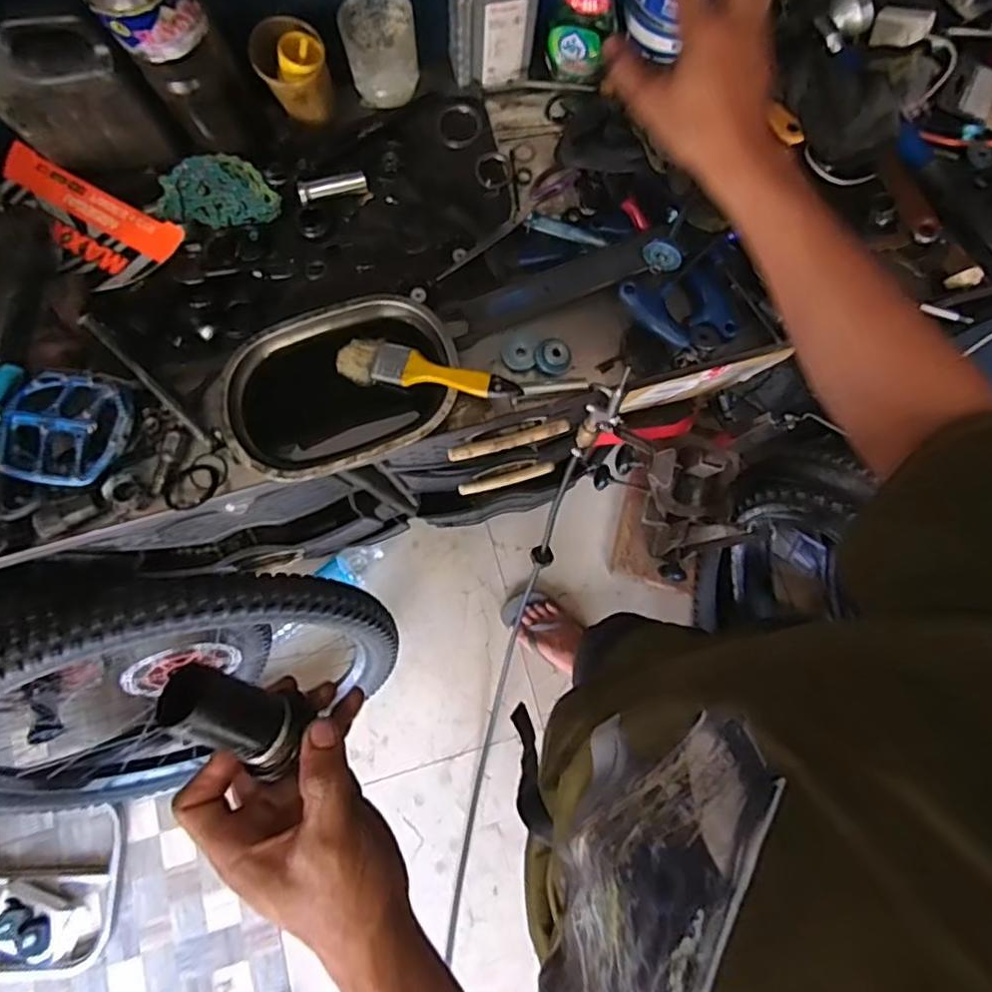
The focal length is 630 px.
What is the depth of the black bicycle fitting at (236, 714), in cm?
32.0
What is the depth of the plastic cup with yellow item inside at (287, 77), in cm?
62.2
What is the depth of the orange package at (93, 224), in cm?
61.6
